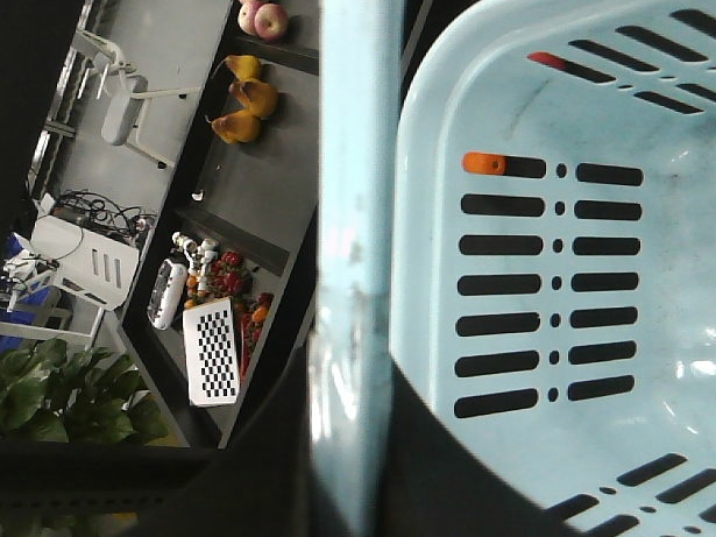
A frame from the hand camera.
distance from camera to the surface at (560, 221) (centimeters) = 26.6
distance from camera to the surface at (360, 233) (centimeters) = 8.1
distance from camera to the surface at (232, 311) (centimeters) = 115.1
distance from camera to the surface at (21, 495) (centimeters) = 76.3
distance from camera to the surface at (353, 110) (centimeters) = 8.1
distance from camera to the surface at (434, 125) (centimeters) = 22.4
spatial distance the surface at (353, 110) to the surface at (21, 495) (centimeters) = 87.0
